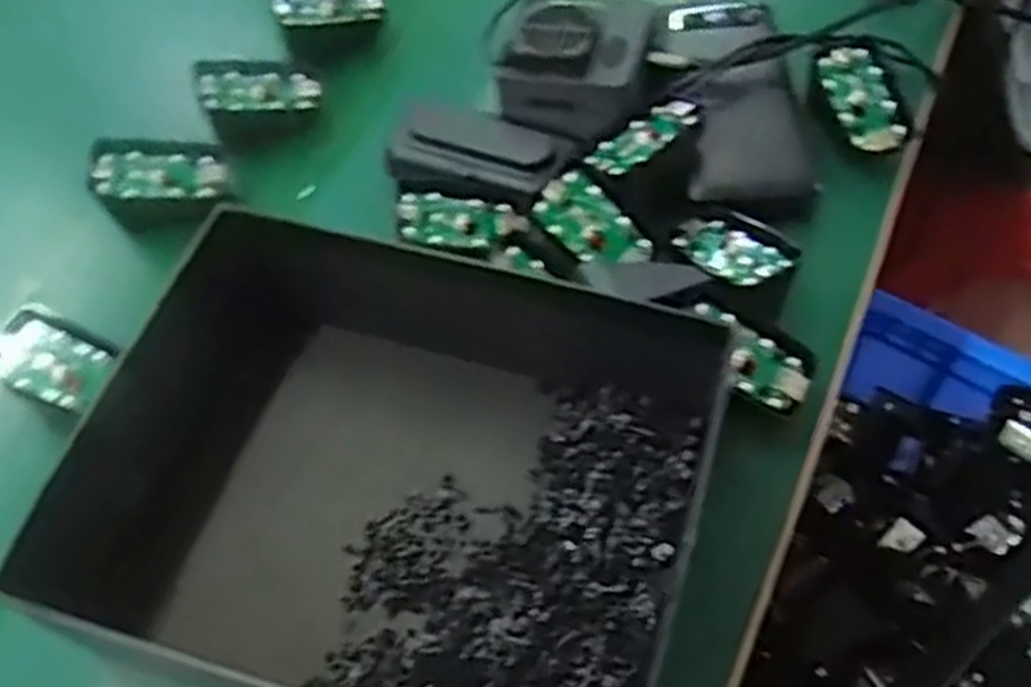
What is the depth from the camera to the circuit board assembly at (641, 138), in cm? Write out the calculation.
Opposite edges: (596, 170), (694, 103)
Real span across the line of sight ~ 6.3 cm
Apparent span = sqrt((694 - 596)**2 + (170 - 103)**2) = 119 px
Focal length ~ 950 px
Distance = focal length * real span / apparent span = 950 * 6.3 / 119 = 50.3 cm
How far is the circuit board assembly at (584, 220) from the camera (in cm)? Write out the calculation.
Opposite edges: (562, 173), (648, 260)
Real span across the line of sight ~ 6.3 cm
Apparent span = sqrt((648 - 562)**2 + (260 - 173)**2) = 122 px
Distance = focal length * real span / apparent span = 950 * 6.3 / 122 = 49.1 cm
